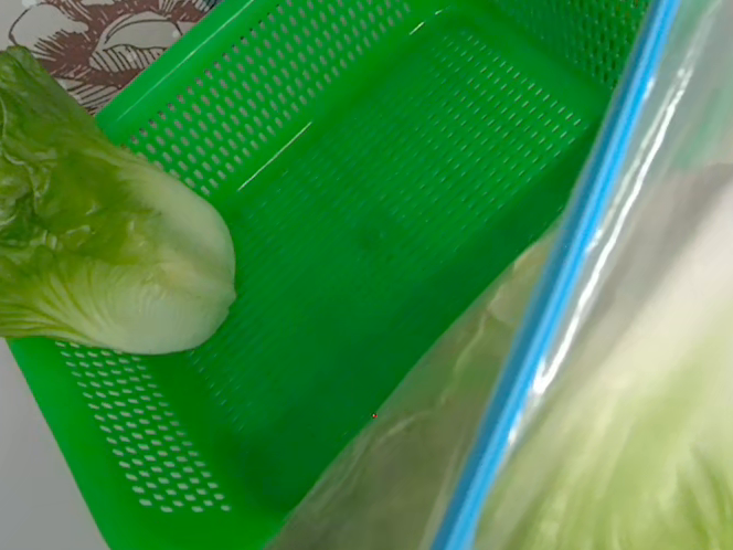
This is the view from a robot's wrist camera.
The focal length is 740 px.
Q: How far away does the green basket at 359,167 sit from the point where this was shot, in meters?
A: 0.488 meters
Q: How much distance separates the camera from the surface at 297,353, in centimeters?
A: 45.1 centimeters
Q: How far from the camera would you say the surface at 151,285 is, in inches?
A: 15.6 inches
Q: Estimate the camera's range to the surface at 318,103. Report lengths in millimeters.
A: 507 millimeters
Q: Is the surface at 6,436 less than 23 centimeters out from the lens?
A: no
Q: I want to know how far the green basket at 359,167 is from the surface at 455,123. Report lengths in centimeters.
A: 6.8 centimeters
